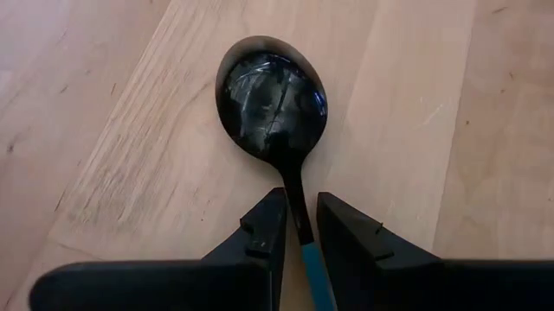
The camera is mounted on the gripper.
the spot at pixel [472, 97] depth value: 4.6 inches
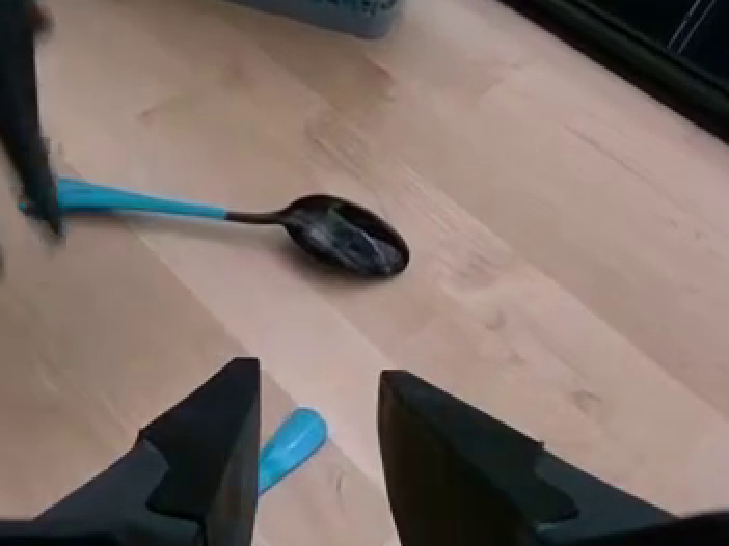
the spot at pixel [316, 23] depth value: 16.8 inches
